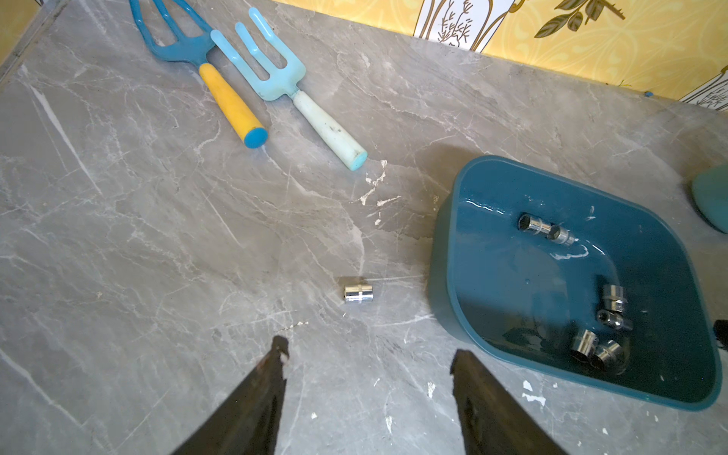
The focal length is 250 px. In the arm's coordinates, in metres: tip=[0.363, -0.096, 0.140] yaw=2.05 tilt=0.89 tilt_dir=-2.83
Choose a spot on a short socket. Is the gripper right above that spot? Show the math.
Short socket: pixel (585, 338)
Going straight down, the gripper lands at: (333, 349)
Offset right in the image ≈ 0.237 m
Offset up in the image ≈ 0.005 m
Image right, in the arm's axes = (cos(yaw), sin(yaw)) = (cos(2.05), sin(2.05)) = (-0.461, 0.887)
Image up, in the arm's axes = (-sin(yaw), cos(yaw)) = (-0.887, -0.461)
Move = offset right * image right + offset up * image up = 0.237 * (-0.461, 0.887) + 0.005 * (-0.887, -0.461) = (-0.114, 0.208) m
Goal = tip + move = (0.363, -0.096) + (-0.114, 0.208) = (0.249, 0.112) m
Distance to move = sqrt((-0.114)^2 + 0.208^2) = 0.237 m
Lined up (within 0.02 m)? 0.237 >= 0.02, so no
